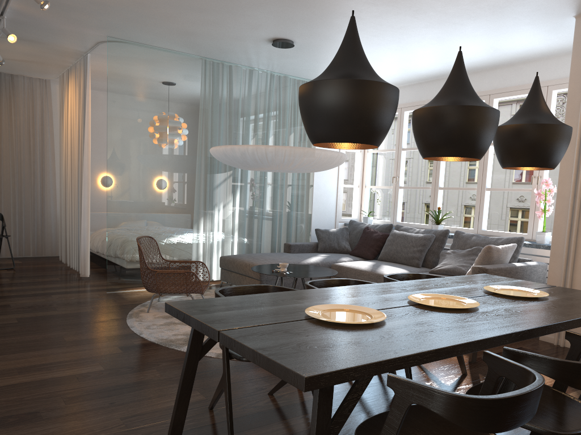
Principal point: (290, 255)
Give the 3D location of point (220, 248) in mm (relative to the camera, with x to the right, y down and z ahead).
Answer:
(-892, -87, 6438)

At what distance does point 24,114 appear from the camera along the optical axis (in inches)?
299

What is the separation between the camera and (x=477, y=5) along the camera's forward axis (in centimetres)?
406

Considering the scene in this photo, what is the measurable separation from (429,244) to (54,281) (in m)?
4.55

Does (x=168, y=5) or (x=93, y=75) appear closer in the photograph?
(x=168, y=5)

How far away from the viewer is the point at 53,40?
5.60 metres

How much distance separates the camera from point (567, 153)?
428 centimetres

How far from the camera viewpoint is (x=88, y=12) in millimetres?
4645

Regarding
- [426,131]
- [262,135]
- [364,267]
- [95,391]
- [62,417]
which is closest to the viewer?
[426,131]

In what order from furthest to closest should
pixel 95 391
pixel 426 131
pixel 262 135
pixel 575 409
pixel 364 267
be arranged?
pixel 262 135 → pixel 364 267 → pixel 95 391 → pixel 426 131 → pixel 575 409

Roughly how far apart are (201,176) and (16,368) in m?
3.44

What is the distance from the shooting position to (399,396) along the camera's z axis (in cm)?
151

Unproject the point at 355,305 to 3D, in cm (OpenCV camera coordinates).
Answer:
(32, 24, 245)

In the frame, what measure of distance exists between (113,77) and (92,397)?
12.6 ft

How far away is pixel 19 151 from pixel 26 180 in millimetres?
440

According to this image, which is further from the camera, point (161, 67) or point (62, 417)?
point (161, 67)

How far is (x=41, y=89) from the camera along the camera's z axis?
7673 mm

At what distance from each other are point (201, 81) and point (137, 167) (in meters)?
1.32

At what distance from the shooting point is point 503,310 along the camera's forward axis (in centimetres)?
248

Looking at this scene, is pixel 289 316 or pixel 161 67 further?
pixel 161 67

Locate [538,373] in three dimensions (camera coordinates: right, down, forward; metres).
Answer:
(0.79, 0.38, 1.60)

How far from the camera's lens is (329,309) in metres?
2.30

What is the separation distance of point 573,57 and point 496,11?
77 cm
